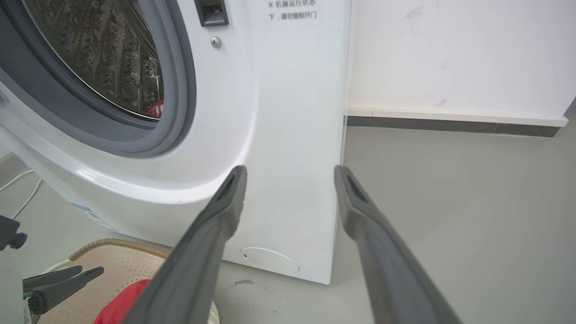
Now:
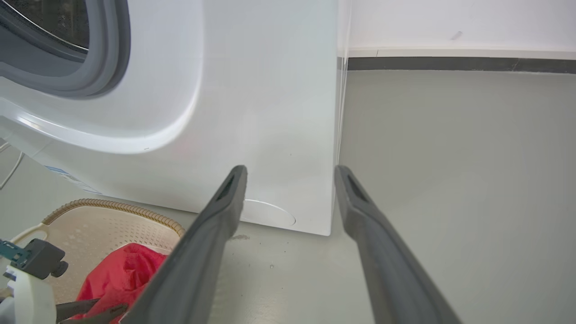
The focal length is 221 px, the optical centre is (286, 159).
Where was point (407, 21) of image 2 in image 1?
[398, 90]
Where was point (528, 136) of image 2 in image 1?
[508, 194]
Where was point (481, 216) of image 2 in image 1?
[467, 269]
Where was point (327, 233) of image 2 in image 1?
[328, 282]
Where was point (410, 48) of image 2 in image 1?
[401, 111]
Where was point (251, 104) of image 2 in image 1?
[276, 180]
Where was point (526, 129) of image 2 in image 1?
[506, 188]
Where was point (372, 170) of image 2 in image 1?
hidden
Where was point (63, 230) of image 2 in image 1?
[84, 267]
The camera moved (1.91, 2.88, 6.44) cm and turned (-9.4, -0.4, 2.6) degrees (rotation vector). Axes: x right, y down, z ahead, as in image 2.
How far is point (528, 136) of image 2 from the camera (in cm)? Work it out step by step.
Match in image 1: (508, 194)
Lens distortion: too large to triangulate
Estimated depth ≈ 48.3 cm
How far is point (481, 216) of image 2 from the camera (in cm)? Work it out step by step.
Match in image 1: (467, 269)
Lens distortion: too large to triangulate
Estimated depth ≈ 39.4 cm
